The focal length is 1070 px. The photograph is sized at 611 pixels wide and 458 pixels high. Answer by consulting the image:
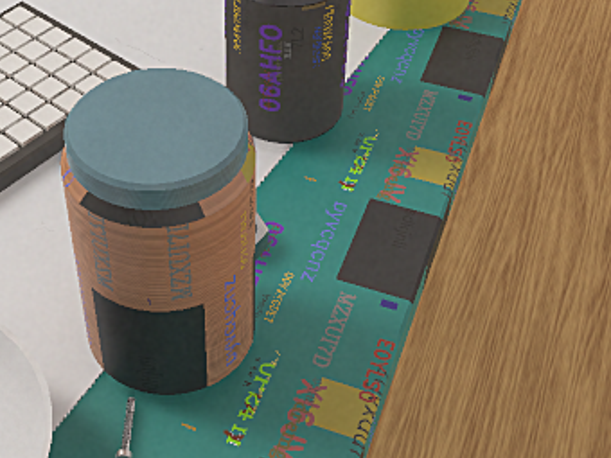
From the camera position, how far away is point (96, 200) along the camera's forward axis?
1.448ft

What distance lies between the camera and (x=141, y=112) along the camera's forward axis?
1.496 feet

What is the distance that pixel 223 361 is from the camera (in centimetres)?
52.3

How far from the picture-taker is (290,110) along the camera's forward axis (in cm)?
63.4

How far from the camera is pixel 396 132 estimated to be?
2.205 feet

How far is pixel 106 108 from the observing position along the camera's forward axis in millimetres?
457

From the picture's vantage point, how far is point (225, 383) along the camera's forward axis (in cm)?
53.9
